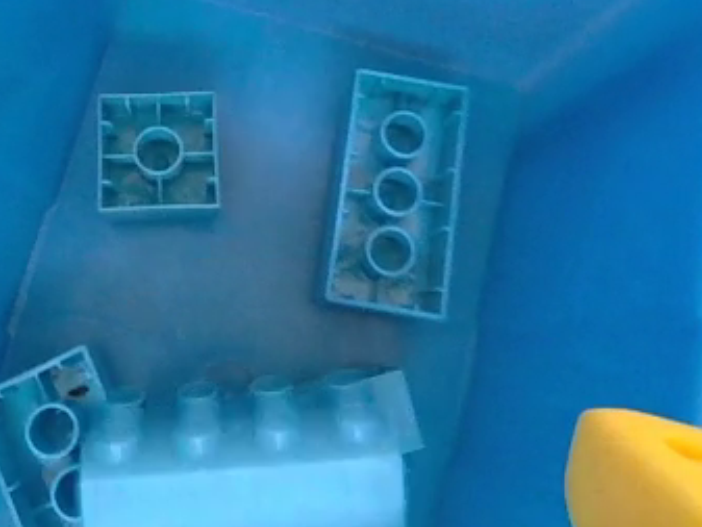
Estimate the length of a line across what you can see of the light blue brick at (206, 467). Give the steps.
Physical span ≈ 6.6 cm
Endpoints: (81, 477), (401, 454)
Span in pixels = √((401 - 81)² + (477 - 454)²) = 321 px
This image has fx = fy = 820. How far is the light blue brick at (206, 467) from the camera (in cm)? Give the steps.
Depth = focal length · physical span / span in pixels = 820 · 6.6 / 321 = 16.9 cm
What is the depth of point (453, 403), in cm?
22.7
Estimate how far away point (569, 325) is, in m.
0.17
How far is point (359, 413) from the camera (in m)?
0.18
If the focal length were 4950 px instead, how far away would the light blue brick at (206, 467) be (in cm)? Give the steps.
Depth = focal length · physical span / span in pixels = 4950 · 6.6 / 321 = 101.8 cm
